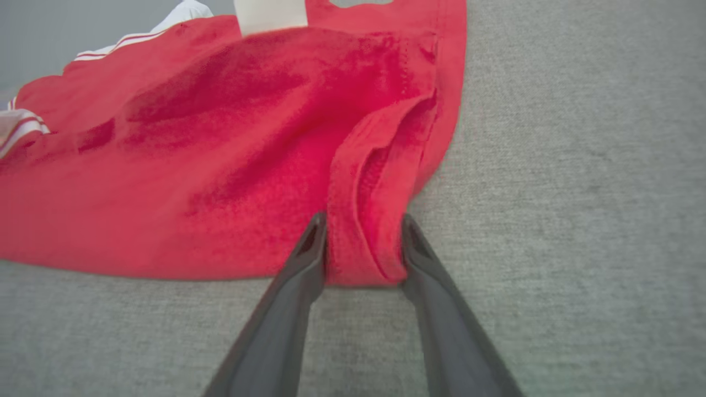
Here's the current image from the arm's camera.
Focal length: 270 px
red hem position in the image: 220,137
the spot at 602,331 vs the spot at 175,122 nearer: the spot at 602,331
